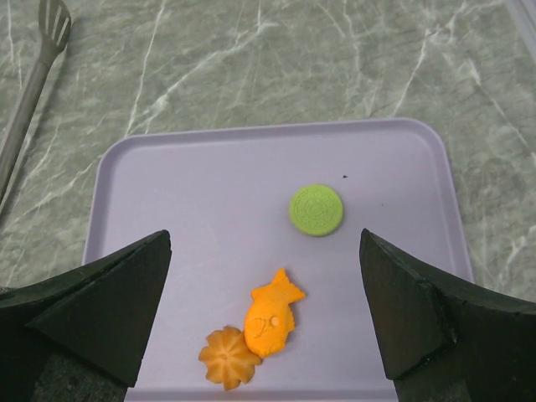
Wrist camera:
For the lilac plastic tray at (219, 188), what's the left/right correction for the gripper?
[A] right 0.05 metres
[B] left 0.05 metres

B

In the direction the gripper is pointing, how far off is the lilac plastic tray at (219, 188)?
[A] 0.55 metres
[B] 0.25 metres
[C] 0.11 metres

C

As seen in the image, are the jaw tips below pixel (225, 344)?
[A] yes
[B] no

B

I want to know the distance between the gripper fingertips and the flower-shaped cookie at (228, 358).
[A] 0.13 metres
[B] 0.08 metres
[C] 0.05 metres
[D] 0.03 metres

A

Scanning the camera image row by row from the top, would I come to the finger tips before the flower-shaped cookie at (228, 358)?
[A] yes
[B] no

A

